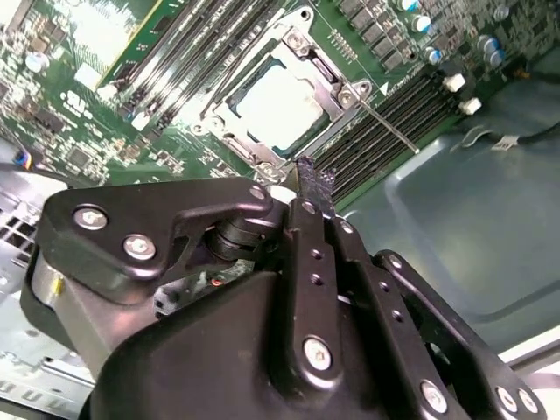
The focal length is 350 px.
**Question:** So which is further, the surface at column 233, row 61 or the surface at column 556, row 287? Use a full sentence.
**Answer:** Comparing how far the surface at column 233, row 61 and the surface at column 556, row 287 are from the camera, the farther is the surface at column 233, row 61.

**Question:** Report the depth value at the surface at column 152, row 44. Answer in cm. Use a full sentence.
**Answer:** The photo places the surface at column 152, row 44 at a depth of 18.9 cm.

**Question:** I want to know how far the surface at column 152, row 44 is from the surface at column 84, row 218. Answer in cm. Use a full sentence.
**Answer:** The Euclidean distance from the surface at column 152, row 44 to the surface at column 84, row 218 measures 15.3 cm.

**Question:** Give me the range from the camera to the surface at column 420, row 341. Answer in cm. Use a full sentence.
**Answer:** In camera coordinates, the surface at column 420, row 341 has a depth of 7.9 cm.

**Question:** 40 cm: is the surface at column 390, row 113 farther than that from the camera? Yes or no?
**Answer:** No

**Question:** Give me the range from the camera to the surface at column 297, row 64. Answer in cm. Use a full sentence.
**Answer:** The surface at column 297, row 64 is at a depth of 20.1 cm.

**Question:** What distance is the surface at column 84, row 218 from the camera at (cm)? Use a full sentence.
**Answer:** The depth of the surface at column 84, row 218 is 7.0 cm.

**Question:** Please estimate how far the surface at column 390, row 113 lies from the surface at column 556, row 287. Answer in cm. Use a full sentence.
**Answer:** The distance from the surface at column 390, row 113 to the surface at column 556, row 287 is 13.4 cm.

